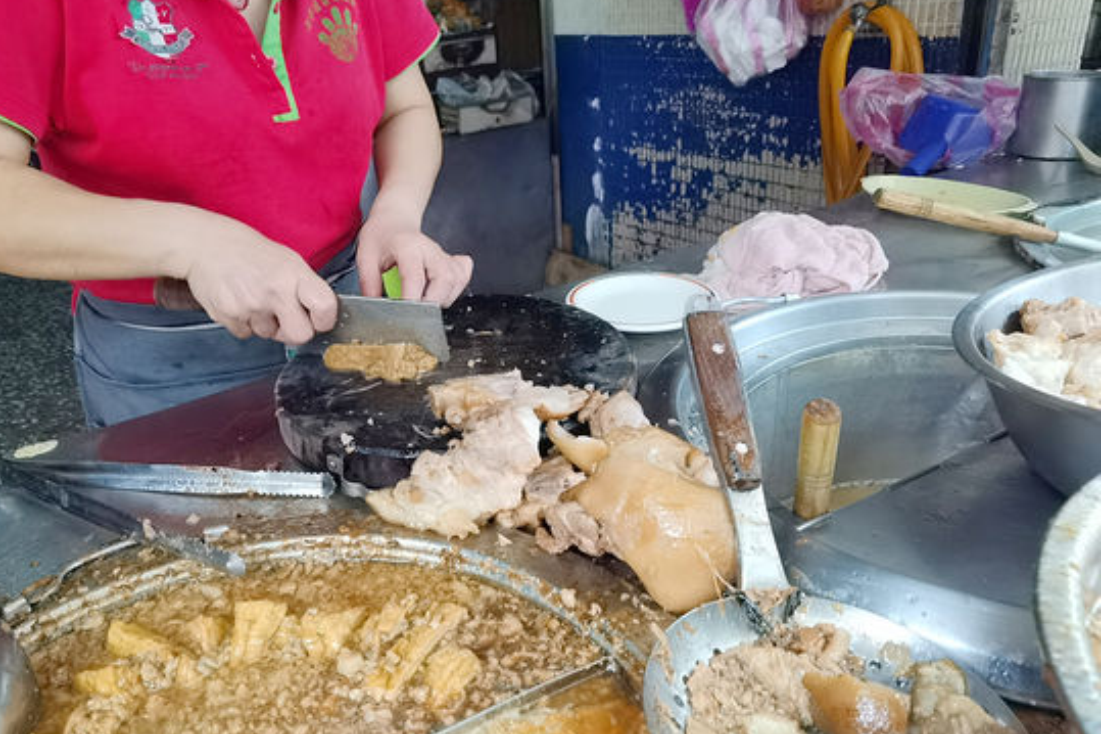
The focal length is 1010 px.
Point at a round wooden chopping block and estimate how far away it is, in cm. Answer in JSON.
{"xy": [403, 414], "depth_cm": 97.7}
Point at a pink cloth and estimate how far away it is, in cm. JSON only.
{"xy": [793, 258], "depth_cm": 124.1}
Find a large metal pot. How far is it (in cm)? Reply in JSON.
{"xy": [856, 375], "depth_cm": 113.5}
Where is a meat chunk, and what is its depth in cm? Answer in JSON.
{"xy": [662, 516], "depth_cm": 79.2}
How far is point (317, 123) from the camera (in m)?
1.198
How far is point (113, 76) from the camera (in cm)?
104.8
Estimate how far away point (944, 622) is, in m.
0.735
